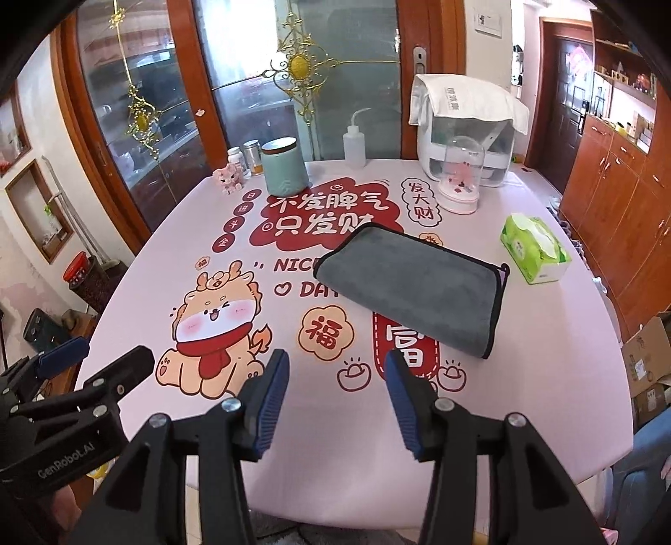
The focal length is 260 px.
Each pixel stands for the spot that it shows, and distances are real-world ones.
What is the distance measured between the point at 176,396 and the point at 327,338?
257 millimetres

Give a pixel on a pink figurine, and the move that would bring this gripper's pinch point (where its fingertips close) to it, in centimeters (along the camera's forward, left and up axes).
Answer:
(229, 176), offset (52.7, 31.6, 36.6)

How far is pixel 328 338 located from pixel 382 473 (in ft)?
0.659

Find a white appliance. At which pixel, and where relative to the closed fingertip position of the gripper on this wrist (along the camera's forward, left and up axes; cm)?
(467, 131), offset (36.8, -33.3, 43.7)

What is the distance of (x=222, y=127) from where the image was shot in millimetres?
694

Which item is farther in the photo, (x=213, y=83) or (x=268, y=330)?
(x=213, y=83)

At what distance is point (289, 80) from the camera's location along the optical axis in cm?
57.7

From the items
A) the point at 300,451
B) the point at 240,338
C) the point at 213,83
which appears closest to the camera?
the point at 300,451

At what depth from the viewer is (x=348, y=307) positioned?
0.394 m

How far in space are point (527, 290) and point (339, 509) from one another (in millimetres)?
454

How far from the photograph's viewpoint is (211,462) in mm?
52

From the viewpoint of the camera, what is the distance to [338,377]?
1.065ft

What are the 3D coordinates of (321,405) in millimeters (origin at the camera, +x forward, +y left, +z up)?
(302, 19, -148)

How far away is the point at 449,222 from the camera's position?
0.506m

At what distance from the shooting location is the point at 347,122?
27.35 inches

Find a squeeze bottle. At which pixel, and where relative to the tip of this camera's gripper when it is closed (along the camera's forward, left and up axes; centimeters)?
(355, 147), offset (52.0, -5.2, 43.8)

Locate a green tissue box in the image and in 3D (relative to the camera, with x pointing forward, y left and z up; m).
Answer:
(537, 252), at (0.348, -0.356, 0.065)

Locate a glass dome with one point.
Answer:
(461, 176)

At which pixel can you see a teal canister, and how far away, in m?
(285,168), 0.561 m

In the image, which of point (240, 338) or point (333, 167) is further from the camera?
point (333, 167)

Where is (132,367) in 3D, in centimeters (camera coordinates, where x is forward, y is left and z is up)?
(10.1, 11.0, -4.2)

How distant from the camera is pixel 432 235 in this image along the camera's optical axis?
0.482 meters

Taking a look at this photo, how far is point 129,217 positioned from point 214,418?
1.508 m
